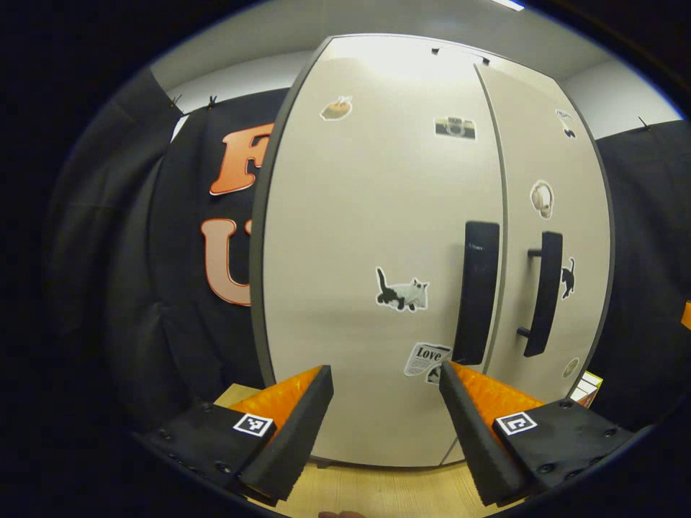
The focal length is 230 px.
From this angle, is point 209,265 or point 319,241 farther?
point 209,265

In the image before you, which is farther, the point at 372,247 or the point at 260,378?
the point at 260,378

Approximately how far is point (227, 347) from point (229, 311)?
0.612 feet

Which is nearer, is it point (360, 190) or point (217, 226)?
point (360, 190)

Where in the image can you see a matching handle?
(544, 293)

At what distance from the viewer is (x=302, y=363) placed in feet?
0.84

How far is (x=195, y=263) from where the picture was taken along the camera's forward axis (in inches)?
30.25

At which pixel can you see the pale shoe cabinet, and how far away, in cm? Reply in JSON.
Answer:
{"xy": [372, 237], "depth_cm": 24.3}

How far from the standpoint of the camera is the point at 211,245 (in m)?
0.76

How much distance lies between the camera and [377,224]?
243mm

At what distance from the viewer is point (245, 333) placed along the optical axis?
2.546ft

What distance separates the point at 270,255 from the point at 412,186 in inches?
7.21

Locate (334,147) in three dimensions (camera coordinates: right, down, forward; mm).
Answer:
(-19, -152, 249)

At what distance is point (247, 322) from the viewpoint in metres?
0.77

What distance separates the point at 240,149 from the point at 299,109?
0.68 meters

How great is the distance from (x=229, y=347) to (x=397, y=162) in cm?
93.0

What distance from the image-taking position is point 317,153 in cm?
25.2

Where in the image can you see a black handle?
(477,292)

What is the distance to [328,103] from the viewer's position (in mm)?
252

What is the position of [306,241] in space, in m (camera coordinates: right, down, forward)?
(-0.043, -0.022, 0.252)
